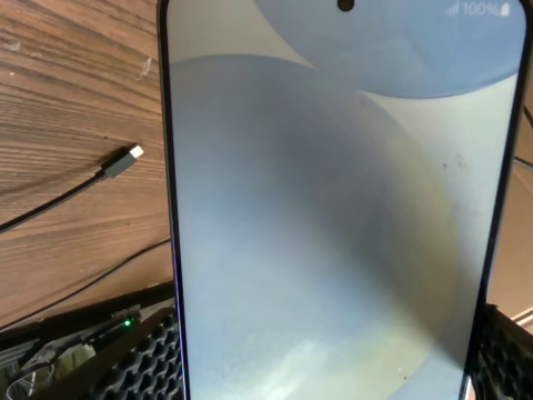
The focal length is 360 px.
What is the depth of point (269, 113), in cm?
7.6
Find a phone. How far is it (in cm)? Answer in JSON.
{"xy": [343, 100], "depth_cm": 7.5}
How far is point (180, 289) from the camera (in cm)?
8.9
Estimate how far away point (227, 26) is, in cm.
7.0
